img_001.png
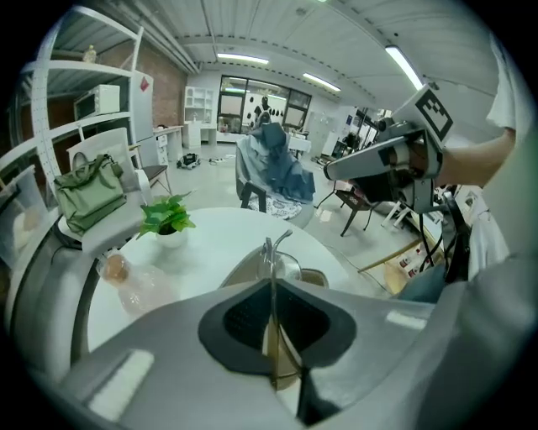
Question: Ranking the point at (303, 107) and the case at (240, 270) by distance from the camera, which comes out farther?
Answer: point at (303, 107)

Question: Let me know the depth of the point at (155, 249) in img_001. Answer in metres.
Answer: 0.190

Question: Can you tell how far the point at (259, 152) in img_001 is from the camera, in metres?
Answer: 0.710

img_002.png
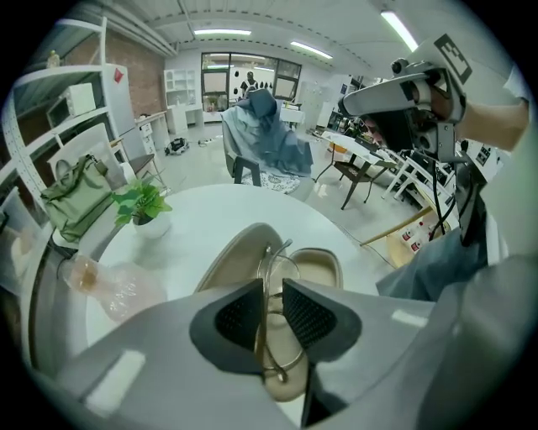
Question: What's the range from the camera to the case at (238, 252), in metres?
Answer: 0.125

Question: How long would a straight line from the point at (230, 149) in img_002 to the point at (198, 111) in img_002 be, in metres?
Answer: 4.085

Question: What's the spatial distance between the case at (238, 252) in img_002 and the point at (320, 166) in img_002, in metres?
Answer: 2.273

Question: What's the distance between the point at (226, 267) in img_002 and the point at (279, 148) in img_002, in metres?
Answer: 0.748

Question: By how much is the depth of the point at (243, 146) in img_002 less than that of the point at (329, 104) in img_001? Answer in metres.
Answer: 2.740

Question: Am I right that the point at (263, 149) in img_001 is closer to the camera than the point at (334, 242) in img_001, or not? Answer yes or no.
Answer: Yes.

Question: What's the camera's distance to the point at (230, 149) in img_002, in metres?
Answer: 0.509

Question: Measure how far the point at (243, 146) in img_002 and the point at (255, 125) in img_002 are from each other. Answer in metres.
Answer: 0.133

